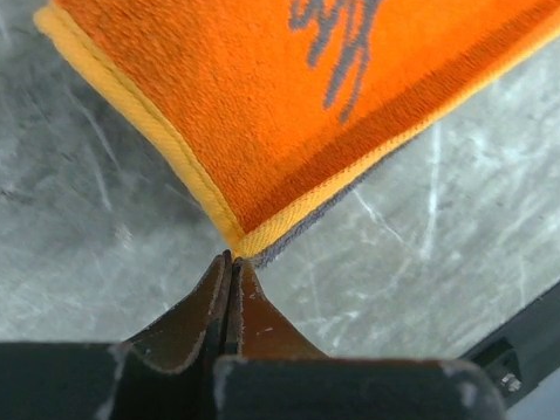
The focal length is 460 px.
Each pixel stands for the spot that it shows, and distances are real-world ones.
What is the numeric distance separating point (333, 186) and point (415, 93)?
0.145ft

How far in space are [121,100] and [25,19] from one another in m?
0.030

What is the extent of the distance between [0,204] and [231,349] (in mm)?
94

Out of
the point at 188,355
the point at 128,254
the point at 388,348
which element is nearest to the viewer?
the point at 188,355

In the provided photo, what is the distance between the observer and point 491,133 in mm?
210

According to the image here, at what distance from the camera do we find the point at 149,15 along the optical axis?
114mm

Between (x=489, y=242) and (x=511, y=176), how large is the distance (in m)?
0.042

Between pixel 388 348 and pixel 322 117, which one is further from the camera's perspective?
pixel 388 348

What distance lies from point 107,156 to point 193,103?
3.3 centimetres

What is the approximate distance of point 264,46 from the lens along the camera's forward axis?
13.0cm

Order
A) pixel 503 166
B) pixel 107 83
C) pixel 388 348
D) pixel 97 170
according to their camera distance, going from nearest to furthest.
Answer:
pixel 107 83, pixel 97 170, pixel 503 166, pixel 388 348

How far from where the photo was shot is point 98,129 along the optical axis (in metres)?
0.131

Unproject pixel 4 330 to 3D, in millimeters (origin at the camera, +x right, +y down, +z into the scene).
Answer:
(-95, 41, 151)

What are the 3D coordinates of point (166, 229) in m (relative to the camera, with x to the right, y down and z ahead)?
(-0.040, 0.007, 0.160)

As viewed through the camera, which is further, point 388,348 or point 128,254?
point 388,348

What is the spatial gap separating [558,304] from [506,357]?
54 millimetres

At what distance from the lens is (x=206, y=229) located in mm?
168

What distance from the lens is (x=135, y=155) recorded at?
14.0cm

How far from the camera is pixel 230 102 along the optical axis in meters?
0.132

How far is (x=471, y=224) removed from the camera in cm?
24.0

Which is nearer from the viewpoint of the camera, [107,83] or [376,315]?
[107,83]

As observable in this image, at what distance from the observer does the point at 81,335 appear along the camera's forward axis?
0.167 meters

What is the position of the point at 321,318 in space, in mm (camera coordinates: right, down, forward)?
(20, 53, 226)
